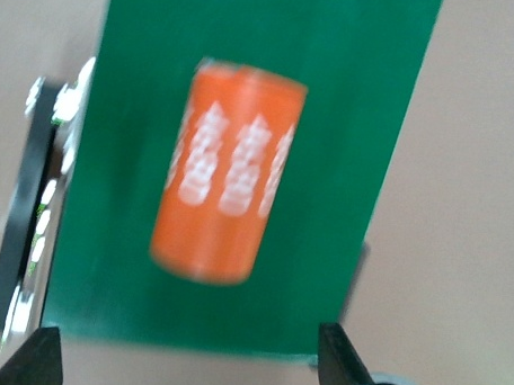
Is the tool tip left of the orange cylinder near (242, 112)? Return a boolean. true
